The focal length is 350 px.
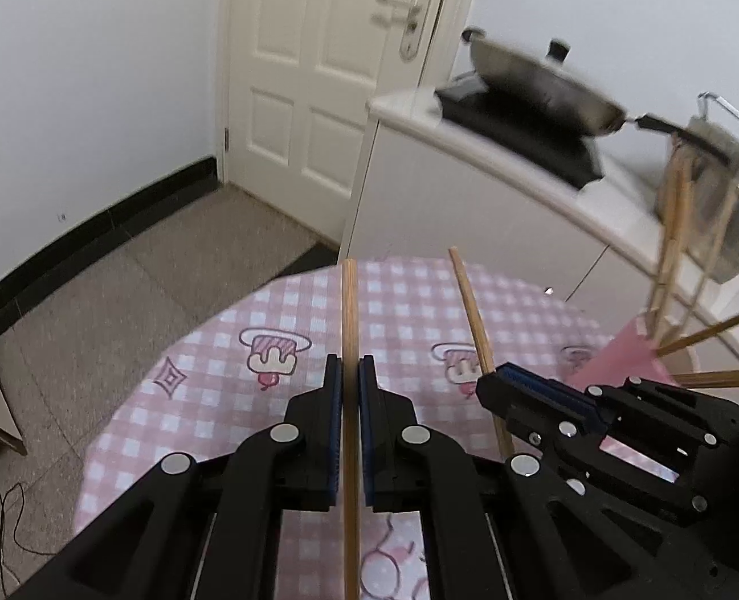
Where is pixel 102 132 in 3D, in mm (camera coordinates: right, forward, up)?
(-985, 916, 608)

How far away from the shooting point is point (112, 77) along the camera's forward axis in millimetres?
806

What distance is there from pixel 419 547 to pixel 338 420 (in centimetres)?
16.1

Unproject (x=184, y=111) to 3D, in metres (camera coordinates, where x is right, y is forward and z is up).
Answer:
(-0.776, 1.185, 0.793)

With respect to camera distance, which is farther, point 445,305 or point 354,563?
point 445,305

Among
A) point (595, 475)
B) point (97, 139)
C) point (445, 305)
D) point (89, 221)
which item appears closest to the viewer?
point (595, 475)

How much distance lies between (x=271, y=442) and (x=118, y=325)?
117.8cm

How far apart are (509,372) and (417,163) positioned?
0.412 m

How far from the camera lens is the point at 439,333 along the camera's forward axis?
0.981ft

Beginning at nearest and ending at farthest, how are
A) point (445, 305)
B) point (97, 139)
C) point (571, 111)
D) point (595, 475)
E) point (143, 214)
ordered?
point (595, 475) → point (445, 305) → point (571, 111) → point (97, 139) → point (143, 214)

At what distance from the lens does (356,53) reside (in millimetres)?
875

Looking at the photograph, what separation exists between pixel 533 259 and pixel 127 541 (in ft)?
1.734

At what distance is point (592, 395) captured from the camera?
12.4 cm

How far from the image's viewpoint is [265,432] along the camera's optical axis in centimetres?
8.0

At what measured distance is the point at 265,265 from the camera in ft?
4.131

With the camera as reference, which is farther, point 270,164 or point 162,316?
point 270,164

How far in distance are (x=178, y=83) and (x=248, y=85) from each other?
11.94 inches

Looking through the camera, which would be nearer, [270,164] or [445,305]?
[445,305]

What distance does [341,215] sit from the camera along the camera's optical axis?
4.295ft

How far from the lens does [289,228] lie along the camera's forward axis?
1421 millimetres

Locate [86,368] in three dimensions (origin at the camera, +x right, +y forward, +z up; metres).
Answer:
(-0.872, 0.820, -0.229)

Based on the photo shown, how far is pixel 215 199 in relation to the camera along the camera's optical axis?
1.450m

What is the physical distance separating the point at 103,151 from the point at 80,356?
0.766 m
